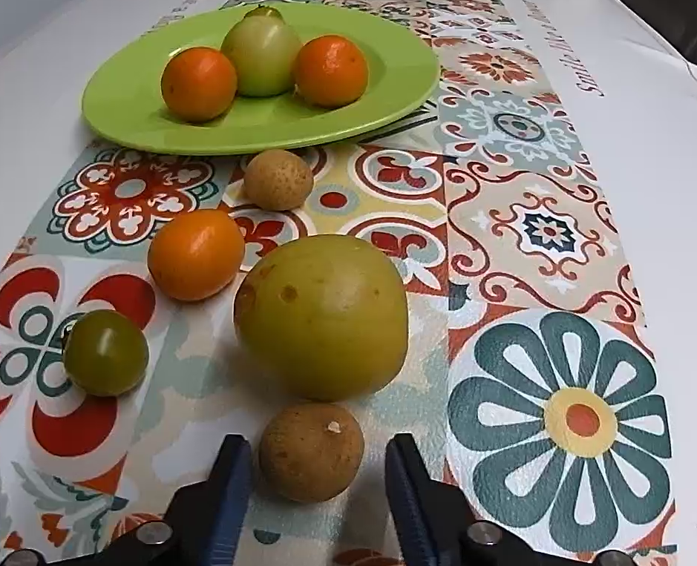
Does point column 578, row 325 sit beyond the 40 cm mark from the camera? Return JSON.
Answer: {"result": false}
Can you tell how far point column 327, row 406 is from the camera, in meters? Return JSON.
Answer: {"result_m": 0.118}
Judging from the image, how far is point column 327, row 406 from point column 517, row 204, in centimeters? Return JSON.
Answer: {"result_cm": 14.2}
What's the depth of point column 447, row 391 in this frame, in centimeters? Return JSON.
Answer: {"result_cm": 14.5}
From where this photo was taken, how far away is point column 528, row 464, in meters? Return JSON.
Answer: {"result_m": 0.130}
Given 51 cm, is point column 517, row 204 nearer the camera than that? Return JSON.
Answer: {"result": true}
